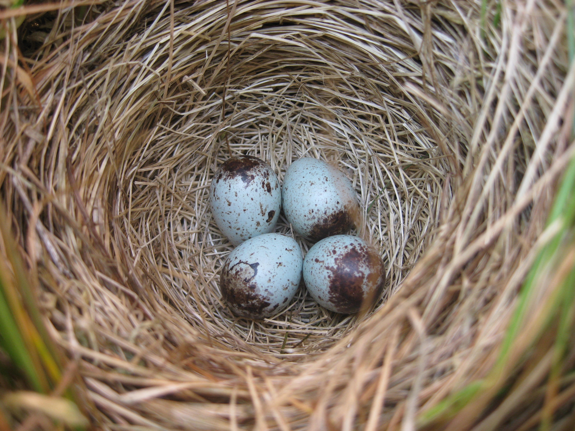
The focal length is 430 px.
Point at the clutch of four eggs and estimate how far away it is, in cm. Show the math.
Pixel: (280, 254)
Edges: (215, 174), (372, 299)
Size in pixels = √((372 − 215)² + (299 − 174)²) = 201 px
True size ≈ 4.6 cm
Distance from the camera = focal length × true size / size in pixels = 430 × 4.6 / 201 = 9.8 cm
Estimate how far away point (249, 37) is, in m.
0.10
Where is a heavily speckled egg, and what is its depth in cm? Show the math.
Pixel: (245, 198)
Edges: (243, 241), (245, 156)
Size in pixels = √((245 − 243)² + (241 − 156)²) = 85 px
True size ≈ 2.0 cm
Distance from the camera = focal length × true size / size in pixels = 430 × 2.0 / 85 = 10.1 cm
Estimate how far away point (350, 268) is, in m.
0.09
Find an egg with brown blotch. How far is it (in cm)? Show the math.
Pixel: (261, 275)
Edges: (232, 310), (293, 238)
Size in pixels = √((293 − 232)² + (310 − 238)²) = 94 px
True size ≈ 2.1 cm
Distance from the camera = focal length × true size / size in pixels = 430 × 2.1 / 94 = 9.6 cm
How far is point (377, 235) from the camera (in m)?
0.10
